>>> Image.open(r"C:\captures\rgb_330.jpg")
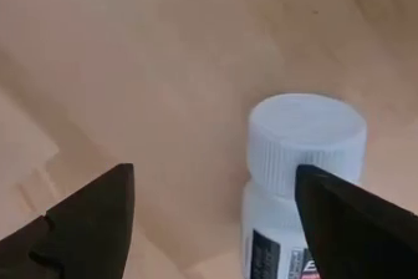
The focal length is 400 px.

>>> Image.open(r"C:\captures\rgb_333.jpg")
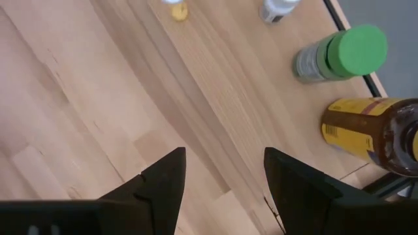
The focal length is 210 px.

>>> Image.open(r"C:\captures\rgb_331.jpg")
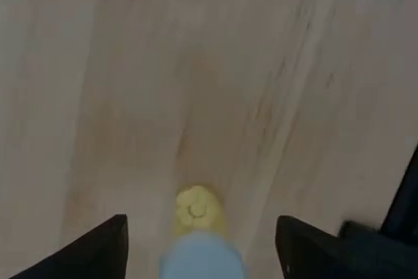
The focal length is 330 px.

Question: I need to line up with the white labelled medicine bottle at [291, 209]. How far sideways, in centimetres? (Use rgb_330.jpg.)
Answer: Right by 2.1 cm

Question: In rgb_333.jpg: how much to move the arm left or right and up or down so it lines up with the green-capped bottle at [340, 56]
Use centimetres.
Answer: Right by 11.0 cm and up by 4.3 cm

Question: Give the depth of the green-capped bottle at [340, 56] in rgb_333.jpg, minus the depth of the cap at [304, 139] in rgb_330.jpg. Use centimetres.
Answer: 7.9 cm

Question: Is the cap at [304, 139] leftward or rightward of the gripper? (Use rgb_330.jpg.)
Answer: Right

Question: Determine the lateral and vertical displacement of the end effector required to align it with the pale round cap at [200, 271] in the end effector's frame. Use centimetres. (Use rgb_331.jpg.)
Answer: Left by 0.3 cm and down by 0.4 cm

